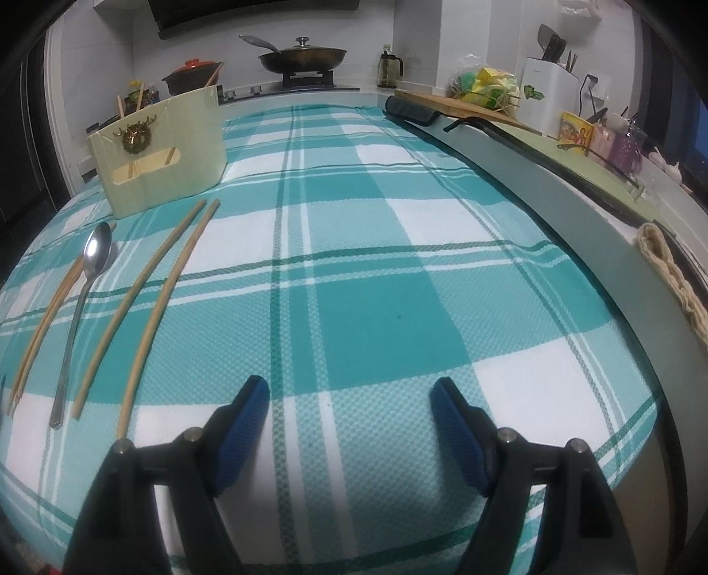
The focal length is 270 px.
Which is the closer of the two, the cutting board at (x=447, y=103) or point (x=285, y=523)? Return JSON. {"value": "point (x=285, y=523)"}
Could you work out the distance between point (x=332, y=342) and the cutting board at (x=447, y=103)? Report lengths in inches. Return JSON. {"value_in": 18.3}
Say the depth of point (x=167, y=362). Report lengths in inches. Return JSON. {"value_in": 4.9}
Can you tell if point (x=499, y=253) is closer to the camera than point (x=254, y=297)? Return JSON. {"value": false}
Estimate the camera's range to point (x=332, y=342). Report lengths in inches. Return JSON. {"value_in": 5.5}
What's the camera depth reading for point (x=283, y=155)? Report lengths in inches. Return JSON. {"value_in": 13.1}
